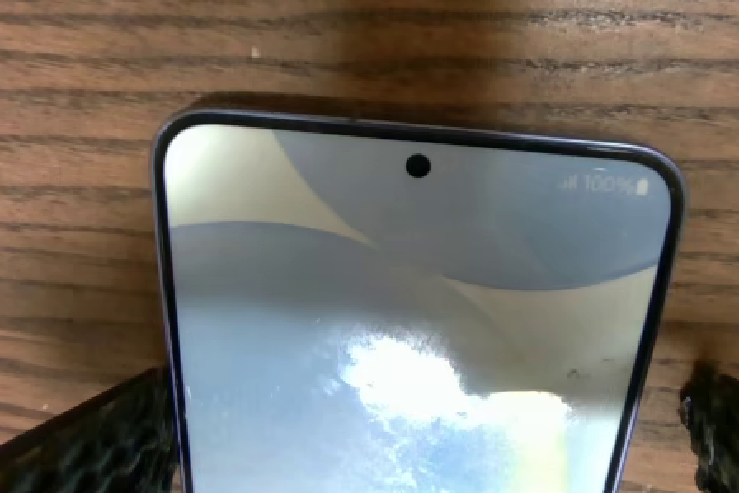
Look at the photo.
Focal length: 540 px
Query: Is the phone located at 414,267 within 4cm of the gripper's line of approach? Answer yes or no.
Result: yes
